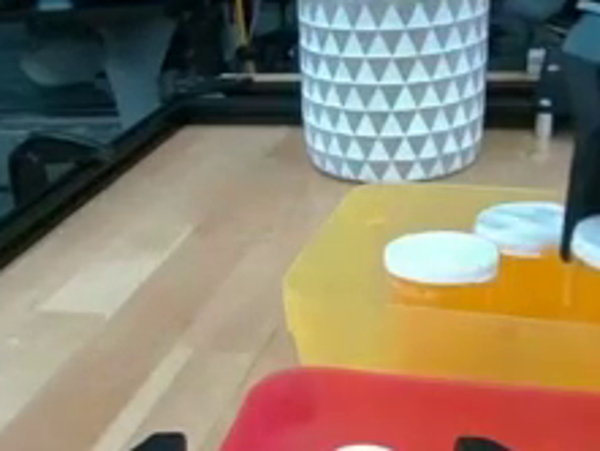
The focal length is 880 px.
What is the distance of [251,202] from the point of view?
2.032ft

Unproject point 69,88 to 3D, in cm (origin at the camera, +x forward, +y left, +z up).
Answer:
(353.7, 92.5, 54.1)

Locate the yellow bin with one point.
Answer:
(552, 308)

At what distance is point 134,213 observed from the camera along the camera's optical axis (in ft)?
2.010

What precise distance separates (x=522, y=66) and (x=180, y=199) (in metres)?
0.368

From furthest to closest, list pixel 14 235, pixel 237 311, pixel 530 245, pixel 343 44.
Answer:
pixel 343 44
pixel 14 235
pixel 237 311
pixel 530 245

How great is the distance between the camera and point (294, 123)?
0.781m

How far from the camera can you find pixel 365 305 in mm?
329

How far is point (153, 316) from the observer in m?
0.472

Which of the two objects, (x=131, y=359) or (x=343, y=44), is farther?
(x=343, y=44)

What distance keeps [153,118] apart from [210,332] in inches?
13.99

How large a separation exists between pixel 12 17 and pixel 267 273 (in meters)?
1.749

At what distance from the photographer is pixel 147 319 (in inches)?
18.49

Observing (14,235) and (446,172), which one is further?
(446,172)

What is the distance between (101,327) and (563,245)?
0.786ft

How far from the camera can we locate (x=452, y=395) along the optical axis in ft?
0.898

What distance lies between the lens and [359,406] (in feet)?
0.930

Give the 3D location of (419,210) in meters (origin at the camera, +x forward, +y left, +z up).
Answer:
(0.434, -0.057, 0.006)
